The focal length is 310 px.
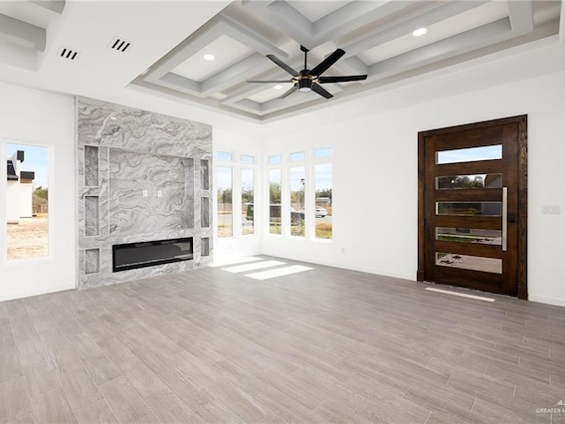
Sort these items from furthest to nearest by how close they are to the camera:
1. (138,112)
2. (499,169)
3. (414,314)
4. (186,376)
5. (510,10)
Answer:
1. (138,112)
2. (499,169)
3. (414,314)
4. (510,10)
5. (186,376)

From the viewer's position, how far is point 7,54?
12.4 feet

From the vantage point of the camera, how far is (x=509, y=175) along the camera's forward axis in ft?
15.2

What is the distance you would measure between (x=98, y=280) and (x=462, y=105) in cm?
662

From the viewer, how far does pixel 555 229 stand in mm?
4323

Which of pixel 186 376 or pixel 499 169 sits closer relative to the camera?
pixel 186 376

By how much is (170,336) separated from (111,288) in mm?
2480

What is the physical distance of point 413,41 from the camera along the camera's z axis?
12.9 ft

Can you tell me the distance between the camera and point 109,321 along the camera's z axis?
3.61 m

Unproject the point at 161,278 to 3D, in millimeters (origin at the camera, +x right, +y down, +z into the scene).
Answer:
(-2271, 1241, 5758)

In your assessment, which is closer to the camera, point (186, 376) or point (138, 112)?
point (186, 376)

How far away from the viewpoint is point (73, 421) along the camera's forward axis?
6.45 ft

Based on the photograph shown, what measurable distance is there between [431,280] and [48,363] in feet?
17.6

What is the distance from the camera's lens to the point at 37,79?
422 centimetres

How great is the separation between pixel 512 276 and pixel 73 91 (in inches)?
281

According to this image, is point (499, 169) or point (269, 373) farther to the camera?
point (499, 169)

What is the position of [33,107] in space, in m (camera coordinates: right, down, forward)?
(-3.78, -1.58, 4.61)

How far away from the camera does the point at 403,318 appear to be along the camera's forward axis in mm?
3766

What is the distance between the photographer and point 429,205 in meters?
5.42

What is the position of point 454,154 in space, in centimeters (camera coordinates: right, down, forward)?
(281, -94, 517)

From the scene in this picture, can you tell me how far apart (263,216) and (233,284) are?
3.27m

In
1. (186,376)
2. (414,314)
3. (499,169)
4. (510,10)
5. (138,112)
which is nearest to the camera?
(186,376)

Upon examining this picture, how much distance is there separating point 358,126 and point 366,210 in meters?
1.70
